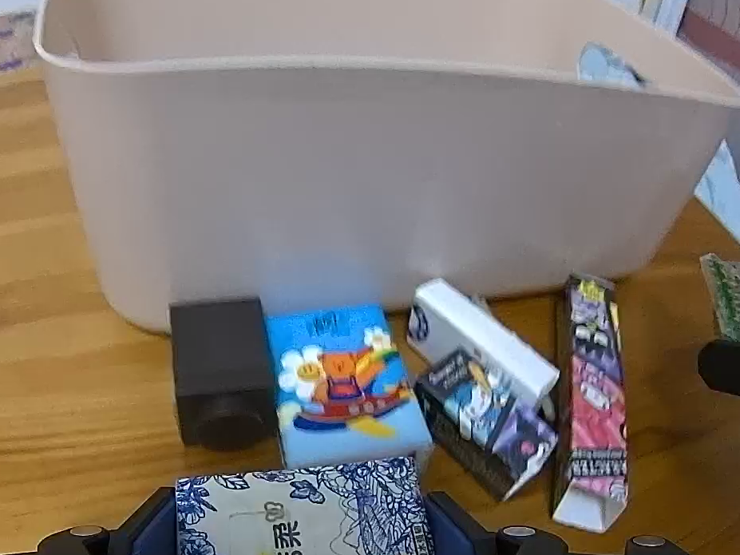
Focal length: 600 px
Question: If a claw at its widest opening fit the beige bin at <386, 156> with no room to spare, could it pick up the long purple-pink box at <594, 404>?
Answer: yes

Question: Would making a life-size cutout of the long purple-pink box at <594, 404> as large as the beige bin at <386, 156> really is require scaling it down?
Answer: no

